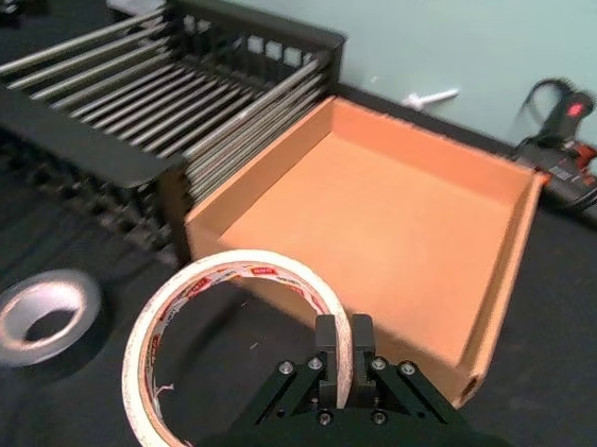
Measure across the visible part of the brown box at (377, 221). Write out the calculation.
Physical size ≈ 20.3 cm
Edges: (259, 154), (508, 296)
Size in pixels = √((508 - 259)² + (296 - 154)²) = 287 px
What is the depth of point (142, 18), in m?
0.422
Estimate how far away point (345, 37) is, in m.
0.394
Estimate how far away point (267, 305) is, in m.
0.275
